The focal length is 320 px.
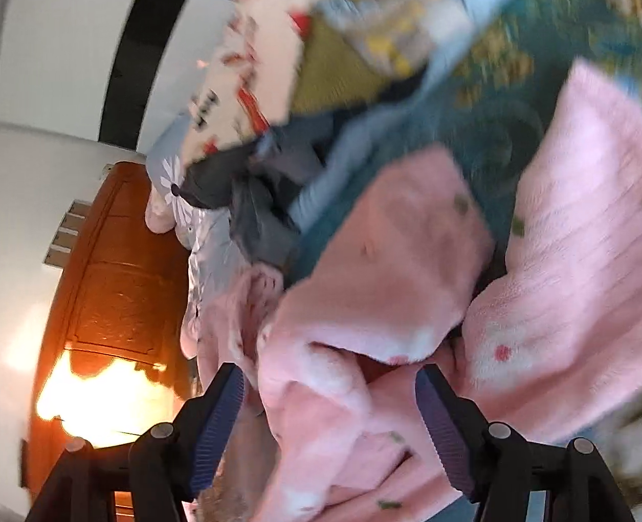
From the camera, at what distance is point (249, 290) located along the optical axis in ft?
1.406

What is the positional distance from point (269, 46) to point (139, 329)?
1.101 metres

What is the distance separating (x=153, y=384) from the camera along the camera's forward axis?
0.931 m

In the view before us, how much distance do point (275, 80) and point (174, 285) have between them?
112.8cm

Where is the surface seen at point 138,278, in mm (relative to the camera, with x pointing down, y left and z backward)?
(56, 734, -1112)

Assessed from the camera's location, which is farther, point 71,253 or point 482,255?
point 71,253

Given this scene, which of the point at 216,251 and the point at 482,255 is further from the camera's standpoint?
the point at 216,251

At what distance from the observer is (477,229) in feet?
0.621

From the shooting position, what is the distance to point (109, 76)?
1206 mm

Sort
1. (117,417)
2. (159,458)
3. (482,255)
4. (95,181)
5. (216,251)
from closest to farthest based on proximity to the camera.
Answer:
(159,458) → (482,255) → (216,251) → (117,417) → (95,181)

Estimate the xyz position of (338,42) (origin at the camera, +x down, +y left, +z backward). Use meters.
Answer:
(-0.192, -0.014, -0.225)

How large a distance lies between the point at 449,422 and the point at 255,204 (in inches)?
14.78

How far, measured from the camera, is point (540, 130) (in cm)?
17.3

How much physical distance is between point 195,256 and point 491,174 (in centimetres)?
87.9

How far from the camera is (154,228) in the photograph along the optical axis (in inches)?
47.98

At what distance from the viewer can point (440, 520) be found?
0.153 meters

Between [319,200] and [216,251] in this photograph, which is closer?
[319,200]

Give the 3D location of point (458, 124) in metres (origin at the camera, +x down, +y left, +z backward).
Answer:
(-0.128, -0.124, -0.249)

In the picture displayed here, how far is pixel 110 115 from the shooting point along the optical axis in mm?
1403

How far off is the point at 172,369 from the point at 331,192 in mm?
946

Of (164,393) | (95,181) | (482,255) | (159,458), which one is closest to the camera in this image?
(159,458)

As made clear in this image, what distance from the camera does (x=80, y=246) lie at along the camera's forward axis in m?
1.089

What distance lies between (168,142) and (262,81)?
0.916m
